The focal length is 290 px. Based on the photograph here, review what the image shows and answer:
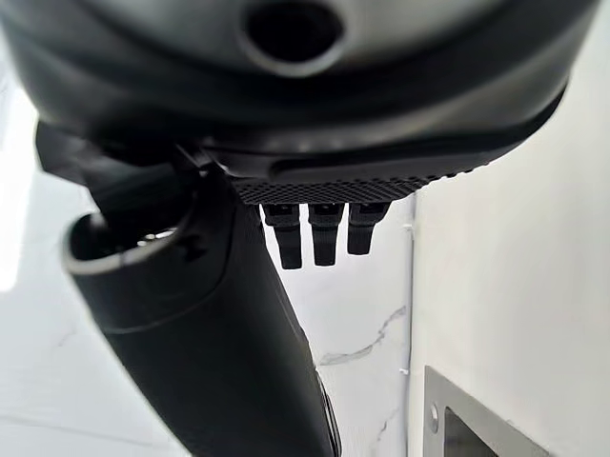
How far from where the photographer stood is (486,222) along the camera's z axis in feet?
0.922

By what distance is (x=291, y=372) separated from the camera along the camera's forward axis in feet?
0.269

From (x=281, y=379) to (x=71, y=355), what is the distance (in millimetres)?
509

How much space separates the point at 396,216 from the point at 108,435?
552mm

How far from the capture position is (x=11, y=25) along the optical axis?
38mm

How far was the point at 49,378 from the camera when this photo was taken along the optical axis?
42.4cm

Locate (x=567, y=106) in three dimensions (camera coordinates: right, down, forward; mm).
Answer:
(156, -78, 169)

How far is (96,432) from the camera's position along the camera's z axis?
414 mm

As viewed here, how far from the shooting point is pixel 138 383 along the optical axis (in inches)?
2.69

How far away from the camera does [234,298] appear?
0.210 ft

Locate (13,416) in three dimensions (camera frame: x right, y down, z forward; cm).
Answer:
(-42.5, 26.1, 40.9)

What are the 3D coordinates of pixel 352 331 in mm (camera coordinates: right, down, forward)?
(81, 158, 485)

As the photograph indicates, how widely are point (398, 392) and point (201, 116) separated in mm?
525

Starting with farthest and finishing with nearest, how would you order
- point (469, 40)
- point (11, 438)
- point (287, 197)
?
point (11, 438)
point (287, 197)
point (469, 40)

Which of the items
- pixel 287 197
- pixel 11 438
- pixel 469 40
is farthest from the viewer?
pixel 11 438

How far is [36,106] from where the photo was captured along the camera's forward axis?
1.99 inches

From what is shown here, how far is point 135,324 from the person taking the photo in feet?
0.189

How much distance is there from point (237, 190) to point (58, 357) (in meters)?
0.537

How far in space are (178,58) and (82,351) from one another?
53.4 centimetres

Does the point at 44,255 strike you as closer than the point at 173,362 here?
No

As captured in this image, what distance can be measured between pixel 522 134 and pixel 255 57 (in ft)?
0.197

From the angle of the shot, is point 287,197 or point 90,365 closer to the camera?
point 287,197

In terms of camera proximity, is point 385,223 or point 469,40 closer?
point 469,40
